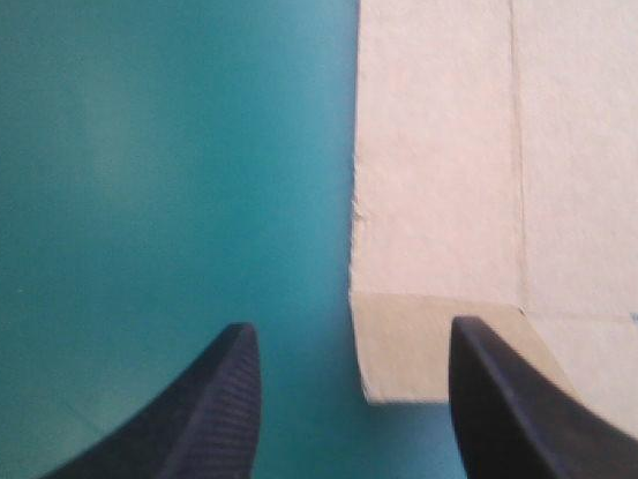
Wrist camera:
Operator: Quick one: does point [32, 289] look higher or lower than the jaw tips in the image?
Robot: In the image, point [32, 289] appears higher than the jaw tips.
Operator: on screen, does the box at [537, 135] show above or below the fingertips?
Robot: The box at [537, 135] appears above the fingertips in the camera image.
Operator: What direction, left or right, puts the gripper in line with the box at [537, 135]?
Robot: For the box at [537, 135], it's right.
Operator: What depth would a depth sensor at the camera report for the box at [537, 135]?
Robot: 0.343 m or so.
